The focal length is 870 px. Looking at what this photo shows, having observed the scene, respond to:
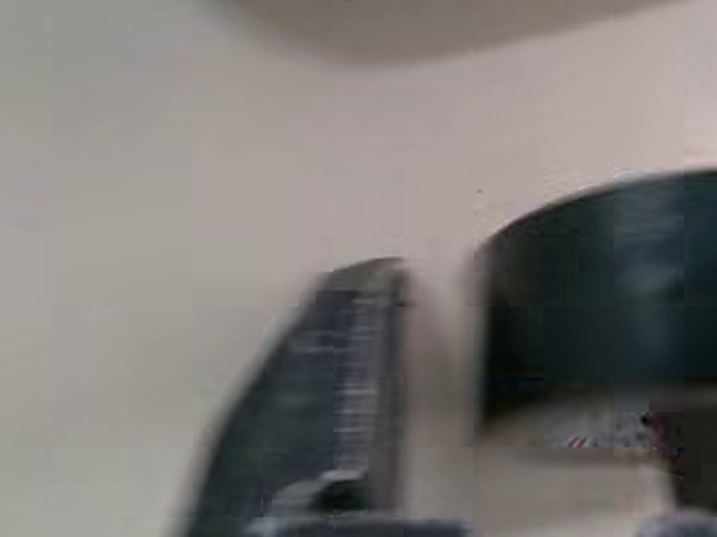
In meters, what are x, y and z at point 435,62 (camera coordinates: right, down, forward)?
(0.010, -0.027, 0.113)

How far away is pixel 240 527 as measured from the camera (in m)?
0.07

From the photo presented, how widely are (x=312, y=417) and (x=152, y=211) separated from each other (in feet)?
0.15

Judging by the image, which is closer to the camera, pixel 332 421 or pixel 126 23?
pixel 332 421

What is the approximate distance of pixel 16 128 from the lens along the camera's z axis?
0.11 meters

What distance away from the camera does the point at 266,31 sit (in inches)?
4.49

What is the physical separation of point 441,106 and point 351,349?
0.128 ft

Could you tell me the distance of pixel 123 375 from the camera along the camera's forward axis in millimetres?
108

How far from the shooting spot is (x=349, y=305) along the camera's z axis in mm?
101

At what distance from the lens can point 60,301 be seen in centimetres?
11.0

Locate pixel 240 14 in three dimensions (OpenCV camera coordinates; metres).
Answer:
(-0.015, -0.033, 0.114)

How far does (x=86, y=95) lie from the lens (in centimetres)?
11.4

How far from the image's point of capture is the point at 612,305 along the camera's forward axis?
6.8 centimetres

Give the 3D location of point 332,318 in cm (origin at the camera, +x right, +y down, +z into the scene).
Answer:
(-0.3, 0.6, 9.7)

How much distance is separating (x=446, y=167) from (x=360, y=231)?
0.01 meters

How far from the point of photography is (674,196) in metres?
0.07

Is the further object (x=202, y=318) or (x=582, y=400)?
(x=202, y=318)

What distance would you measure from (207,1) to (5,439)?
6.0cm

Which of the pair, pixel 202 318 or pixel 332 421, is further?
pixel 202 318

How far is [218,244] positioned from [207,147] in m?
0.01

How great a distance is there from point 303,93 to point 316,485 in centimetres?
6.0
